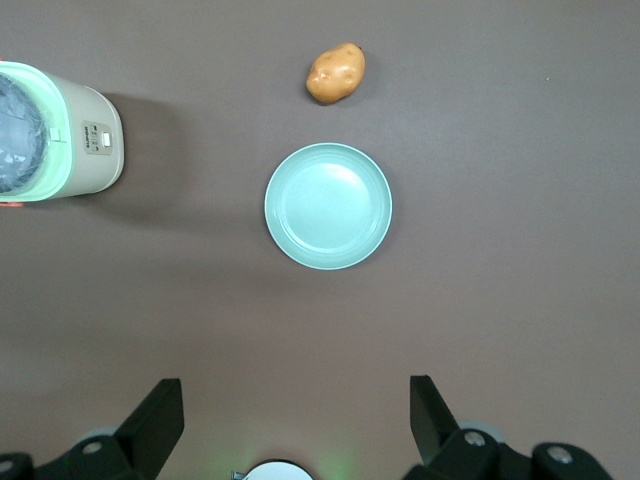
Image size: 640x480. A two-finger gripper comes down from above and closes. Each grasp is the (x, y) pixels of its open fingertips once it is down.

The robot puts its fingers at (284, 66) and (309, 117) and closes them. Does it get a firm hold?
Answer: No

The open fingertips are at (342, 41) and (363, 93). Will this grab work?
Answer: Yes

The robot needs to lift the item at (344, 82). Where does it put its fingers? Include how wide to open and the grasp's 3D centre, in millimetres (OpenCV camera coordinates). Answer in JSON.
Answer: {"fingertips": [[324, 48], [349, 103]], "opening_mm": 85, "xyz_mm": [18, -241, 563]}

